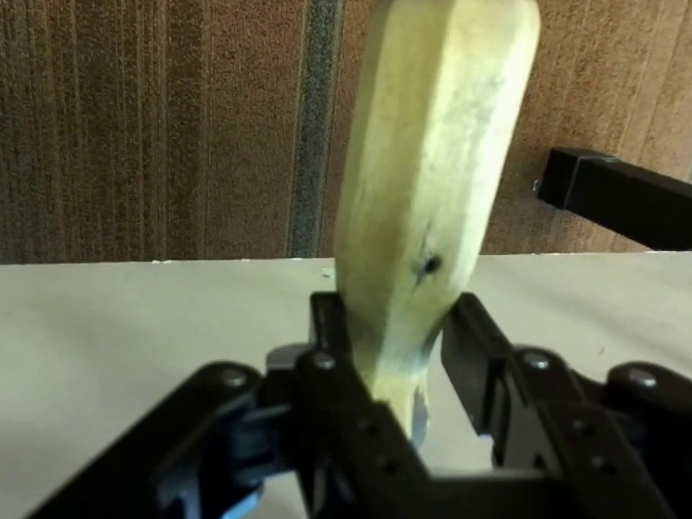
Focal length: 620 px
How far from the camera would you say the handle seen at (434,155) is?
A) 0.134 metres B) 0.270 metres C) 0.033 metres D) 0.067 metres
A
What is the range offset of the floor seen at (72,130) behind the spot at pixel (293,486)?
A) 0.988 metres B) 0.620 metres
B
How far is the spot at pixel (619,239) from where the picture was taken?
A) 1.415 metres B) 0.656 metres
A
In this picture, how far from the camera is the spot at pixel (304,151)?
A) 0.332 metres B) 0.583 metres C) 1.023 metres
C
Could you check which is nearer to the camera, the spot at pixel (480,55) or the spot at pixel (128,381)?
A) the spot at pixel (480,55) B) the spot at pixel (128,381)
A
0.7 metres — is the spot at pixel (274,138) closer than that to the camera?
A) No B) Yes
A
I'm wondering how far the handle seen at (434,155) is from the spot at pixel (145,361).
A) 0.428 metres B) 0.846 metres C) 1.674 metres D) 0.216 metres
D
